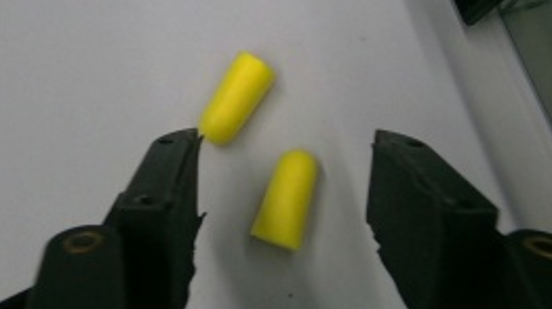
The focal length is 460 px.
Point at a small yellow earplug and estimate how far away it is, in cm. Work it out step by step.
Location: (279, 228)
Edges: (274, 241), (304, 152)
Span in the image = √((304 - 274)² + (241 - 152)²) = 94 px
Actual span ≈ 2.3 cm
Distance from the camera = focal length × actual span / span in the image = 460 × 2.3 / 94 = 11.3 cm
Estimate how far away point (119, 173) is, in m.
0.126
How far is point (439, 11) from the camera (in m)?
0.131
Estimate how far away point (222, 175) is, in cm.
12.4
